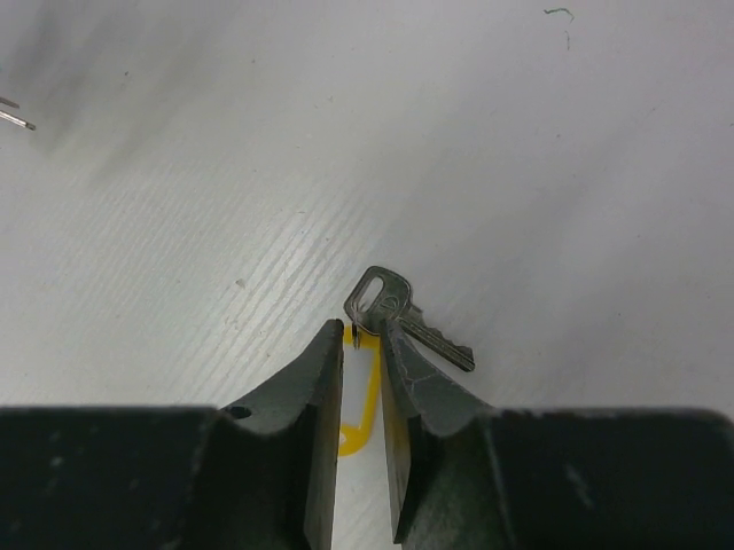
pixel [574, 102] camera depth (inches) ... 6
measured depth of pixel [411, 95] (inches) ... 7
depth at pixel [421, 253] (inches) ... 7
